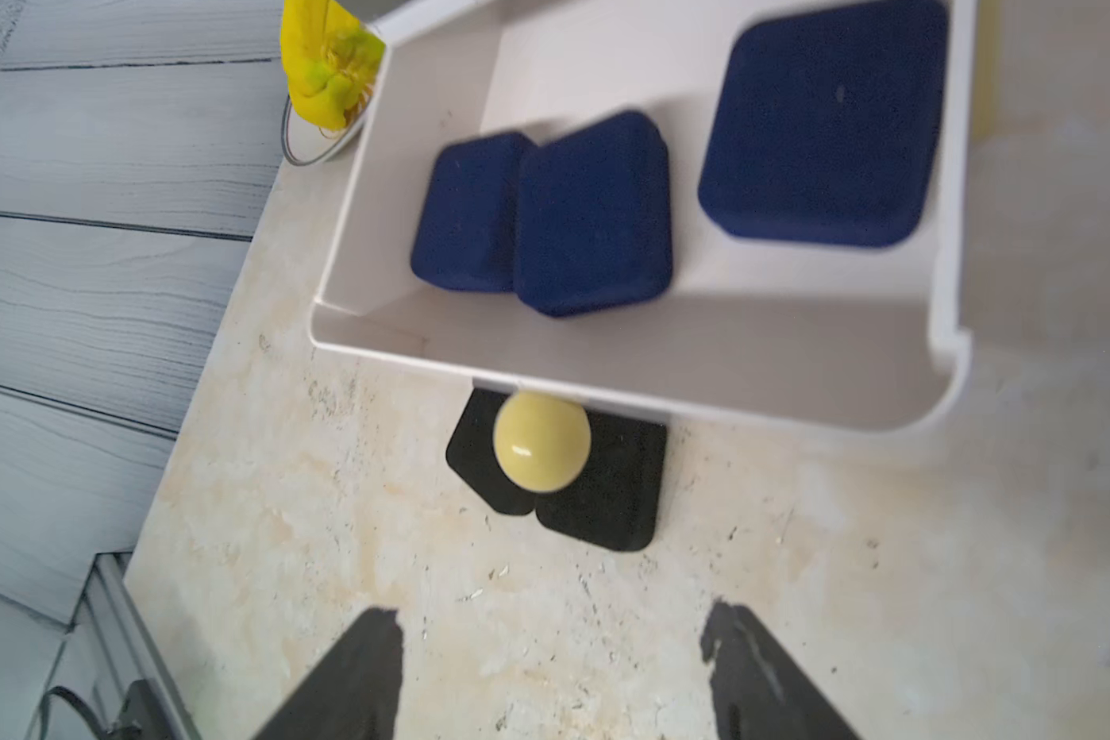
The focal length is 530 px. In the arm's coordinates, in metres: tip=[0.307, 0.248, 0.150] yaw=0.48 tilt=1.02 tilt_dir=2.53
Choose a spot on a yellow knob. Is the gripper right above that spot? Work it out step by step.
Yellow knob: pixel (541, 441)
Where the gripper would land: (784, 580)
Gap right in the image: about -0.034 m
Gap up in the image: about 0.036 m
Image right, in the arm's axes = (cos(yaw), sin(yaw)) = (cos(0.48), sin(0.48)) = (0.887, 0.462)
Image up, in the arm's axes = (-sin(yaw), cos(yaw)) = (-0.462, 0.887)
Move = gap right * image right + gap up * image up = -0.034 * (0.887, 0.462) + 0.036 * (-0.462, 0.887) = (-0.047, 0.016) m
Target = tip + move = (0.307, 0.248) + (-0.047, 0.016) = (0.260, 0.264) m
Distance to move = sqrt((-0.047)^2 + 0.016^2) = 0.050 m
Lined up (within 0.02 m)? 0.050 >= 0.02, so no
